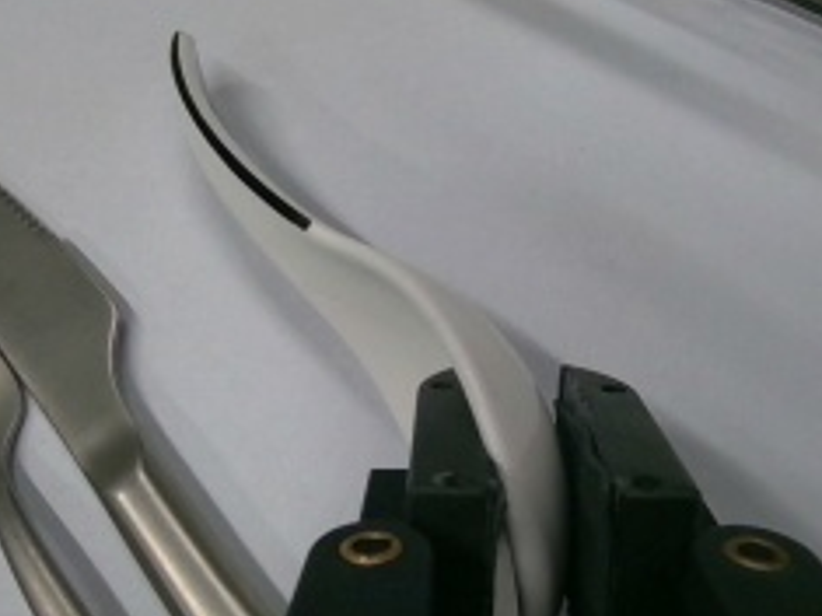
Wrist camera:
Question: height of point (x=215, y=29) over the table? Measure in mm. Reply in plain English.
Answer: Its height is 0mm.

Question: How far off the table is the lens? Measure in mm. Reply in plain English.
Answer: The camera is at 112mm.

